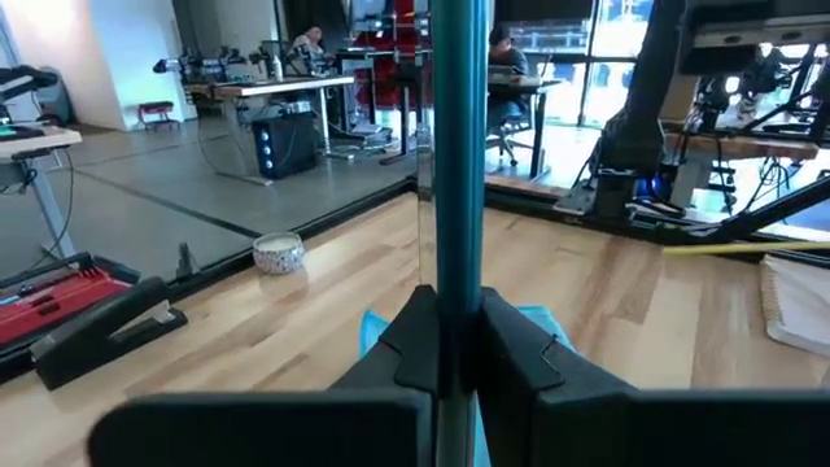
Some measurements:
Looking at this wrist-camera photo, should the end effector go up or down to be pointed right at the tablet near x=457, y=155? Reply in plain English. In the gripper's camera frame, the direction toward the tablet near x=457, y=155 is up.
